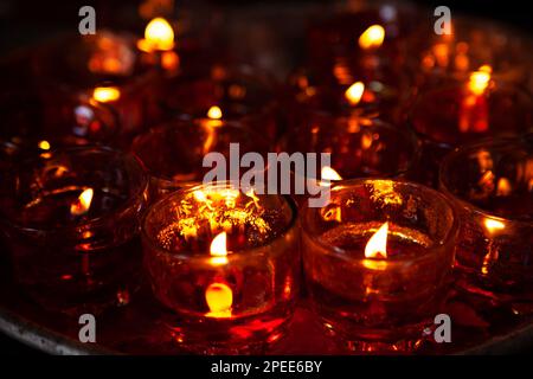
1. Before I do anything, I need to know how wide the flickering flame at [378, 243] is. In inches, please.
Just about 0.3 in.
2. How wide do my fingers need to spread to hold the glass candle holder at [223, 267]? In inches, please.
2.3 in or so.
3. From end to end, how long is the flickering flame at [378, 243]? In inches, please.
Probably 0.6 in.
